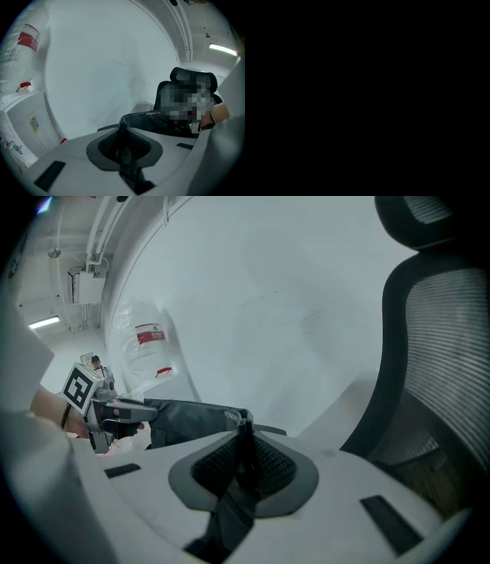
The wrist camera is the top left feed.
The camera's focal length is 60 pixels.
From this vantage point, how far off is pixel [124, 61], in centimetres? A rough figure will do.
I'd say 46 cm.
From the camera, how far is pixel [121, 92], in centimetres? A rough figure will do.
Estimated at 53 cm.
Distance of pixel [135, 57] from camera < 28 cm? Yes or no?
no
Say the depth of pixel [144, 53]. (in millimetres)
The depth is 548 mm.
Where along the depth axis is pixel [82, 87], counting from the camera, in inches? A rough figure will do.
Approximately 14 in.
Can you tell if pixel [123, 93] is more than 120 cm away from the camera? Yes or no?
no
